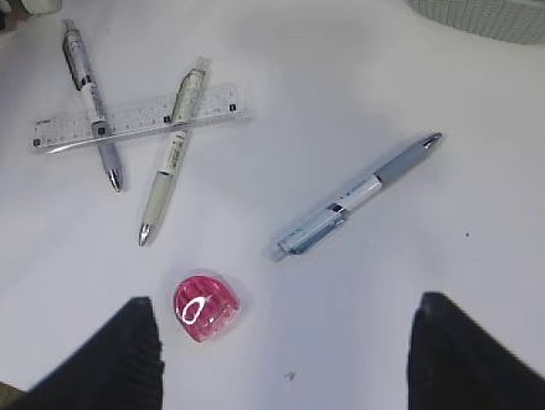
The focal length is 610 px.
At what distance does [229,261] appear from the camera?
434 mm

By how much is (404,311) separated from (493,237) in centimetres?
7.8

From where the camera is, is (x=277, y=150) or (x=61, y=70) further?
(x=61, y=70)

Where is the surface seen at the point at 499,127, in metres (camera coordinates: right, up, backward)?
(0.160, 0.055, -0.425)

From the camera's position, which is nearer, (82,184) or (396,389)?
(396,389)

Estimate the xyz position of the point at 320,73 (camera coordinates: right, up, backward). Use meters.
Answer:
(0.036, 0.099, -0.454)

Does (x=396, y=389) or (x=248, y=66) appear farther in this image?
(x=248, y=66)

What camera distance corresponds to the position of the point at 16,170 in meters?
0.47

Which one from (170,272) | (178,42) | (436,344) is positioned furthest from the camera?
(178,42)

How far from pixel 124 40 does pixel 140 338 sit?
0.42 meters

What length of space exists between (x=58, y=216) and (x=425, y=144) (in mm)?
273

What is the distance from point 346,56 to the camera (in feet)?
1.49

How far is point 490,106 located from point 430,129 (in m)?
0.05

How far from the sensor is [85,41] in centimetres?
49.0

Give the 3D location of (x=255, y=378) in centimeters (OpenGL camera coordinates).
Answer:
(-1.2, -11.6, -41.5)

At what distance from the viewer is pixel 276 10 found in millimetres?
471

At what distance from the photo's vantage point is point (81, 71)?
18.70 inches

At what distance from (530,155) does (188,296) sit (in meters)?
0.25

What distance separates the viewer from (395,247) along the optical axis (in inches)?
16.49

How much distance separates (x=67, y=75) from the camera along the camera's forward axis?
1.591 ft

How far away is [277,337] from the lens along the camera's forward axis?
419 millimetres

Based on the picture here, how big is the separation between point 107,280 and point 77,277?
0.89 inches

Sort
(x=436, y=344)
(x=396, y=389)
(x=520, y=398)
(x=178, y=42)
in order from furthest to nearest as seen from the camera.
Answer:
(x=178, y=42), (x=396, y=389), (x=436, y=344), (x=520, y=398)
